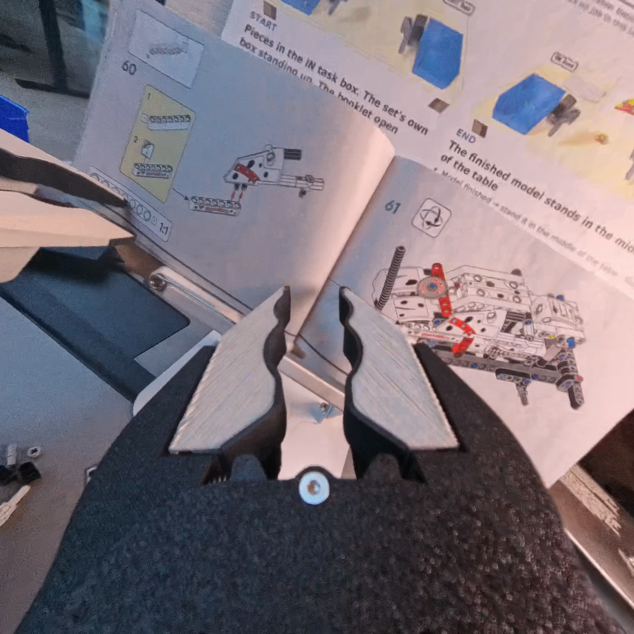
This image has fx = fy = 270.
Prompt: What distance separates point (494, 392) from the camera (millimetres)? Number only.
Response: 159

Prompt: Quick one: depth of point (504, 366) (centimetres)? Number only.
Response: 15.6

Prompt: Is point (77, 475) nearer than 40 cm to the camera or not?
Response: yes

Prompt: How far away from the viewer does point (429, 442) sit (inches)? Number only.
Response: 2.5

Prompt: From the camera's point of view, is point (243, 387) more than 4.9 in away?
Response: no

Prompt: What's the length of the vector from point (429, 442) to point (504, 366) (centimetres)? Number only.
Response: 12.4

